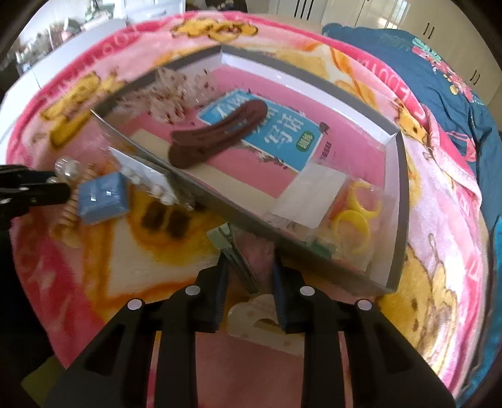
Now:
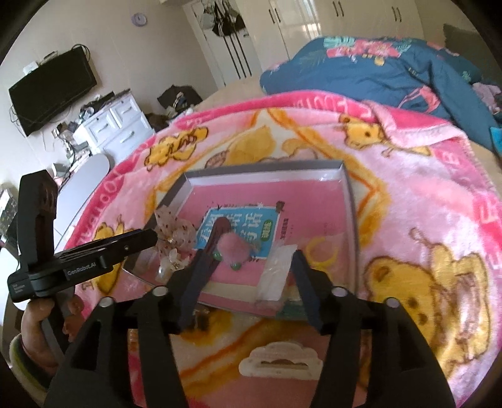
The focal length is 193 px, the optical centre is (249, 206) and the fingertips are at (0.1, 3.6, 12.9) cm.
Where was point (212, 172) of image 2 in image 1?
[255, 58]
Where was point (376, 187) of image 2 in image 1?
[413, 174]
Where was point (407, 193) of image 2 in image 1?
[433, 201]
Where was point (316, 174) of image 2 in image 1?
[368, 125]
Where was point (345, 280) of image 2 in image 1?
[381, 245]
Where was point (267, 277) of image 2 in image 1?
[299, 191]
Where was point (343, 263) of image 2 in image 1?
[381, 227]
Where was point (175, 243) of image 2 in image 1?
[182, 97]
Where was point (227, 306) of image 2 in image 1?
[229, 208]
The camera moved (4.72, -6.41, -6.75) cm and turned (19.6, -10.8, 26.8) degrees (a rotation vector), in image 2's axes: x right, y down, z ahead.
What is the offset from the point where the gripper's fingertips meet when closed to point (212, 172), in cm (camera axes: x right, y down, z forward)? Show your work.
Same point in image 1: (255, 58)
Lens distortion: too large to triangulate
Depth by eye ≈ 35.7 cm
Right of the camera = (x − centre x) × depth ÷ focal length = (212 − 249) × 35.7 ÷ 193 = -6.8 cm
Down from the camera = (y − centre y) × depth ÷ focal length = (172 − 206) × 35.7 ÷ 193 = -6.3 cm
Offset = (right, down, depth) − fingertips = (-6.8, -6.3, 35.7) − (0.1, 3.6, 12.9) = (-6.9, -9.9, 22.8) cm
Would closing now pinch that exact spot? no
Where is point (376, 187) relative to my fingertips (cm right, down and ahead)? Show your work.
Same point in image 1: (413, 174)
Lens distortion: too large to triangulate
Depth by eye ≈ 24.6 cm
Right of the camera ≈ 19.2 cm
Down from the camera ≈ -2.9 cm
Offset = (right, down, depth) − fingertips = (19.2, -2.9, 24.6) − (0.1, 3.6, 12.9) = (19.1, -6.5, 11.7) cm
Would closing now pinch that exact spot? no
